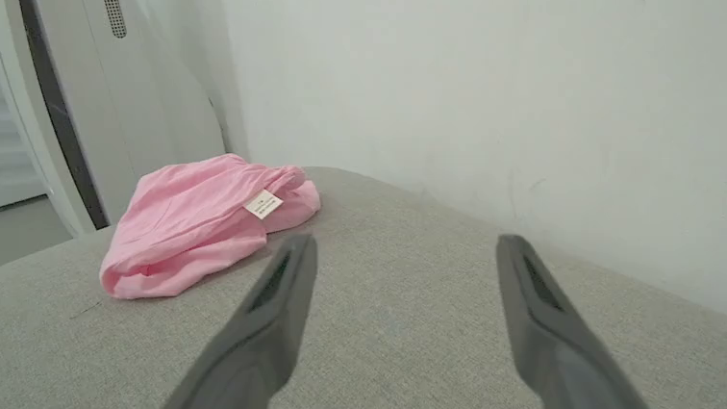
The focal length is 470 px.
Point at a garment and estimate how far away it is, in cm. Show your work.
Location: (196, 223)
Edges: (101, 267), (291, 165)
Size in the image = √((291 − 101)² + (267 − 165)²) = 216 px
Physical size ≈ 18.1 cm
Depth = focal length × physical size / size in the image = 470 × 18.1 / 216 = 39.4 cm
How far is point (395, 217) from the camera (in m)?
0.503
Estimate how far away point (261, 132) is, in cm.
107.5
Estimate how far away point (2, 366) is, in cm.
31.5
